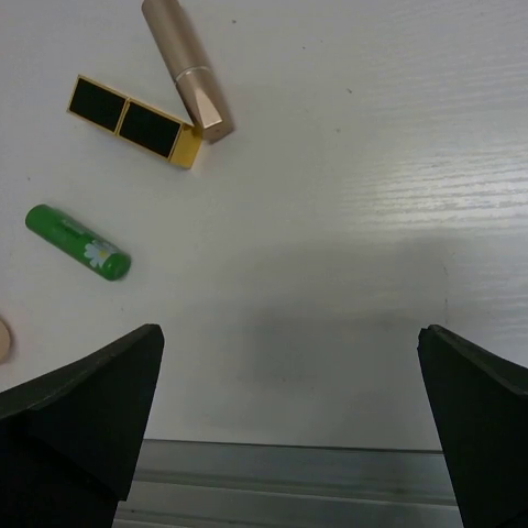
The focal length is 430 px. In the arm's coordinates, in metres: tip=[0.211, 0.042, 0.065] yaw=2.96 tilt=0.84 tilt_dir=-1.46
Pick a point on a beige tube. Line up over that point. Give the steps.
Beige tube: pixel (168, 21)
Going straight down, the gripper lands at: (338, 300)
Error right in the image ≈ -0.086 m
Error up in the image ≈ 0.146 m
Image right, in the arm's axes = (cos(yaw), sin(yaw)) = (cos(2.96), sin(2.96)) = (-0.984, 0.181)
Image up, in the arm's axes = (-sin(yaw), cos(yaw)) = (-0.181, -0.984)
Move = error right · image right + error up · image up = -0.086 · (-0.984, 0.181) + 0.146 · (-0.181, -0.984) = (0.058, -0.159) m
New position = tip + move = (0.211, 0.042) + (0.058, -0.159) = (0.269, -0.117) m
Distance to move = √(0.058² + (-0.159)²) = 0.169 m
Lined up before the move (within 0.02 m)? 0.169 ≥ 0.02, so no
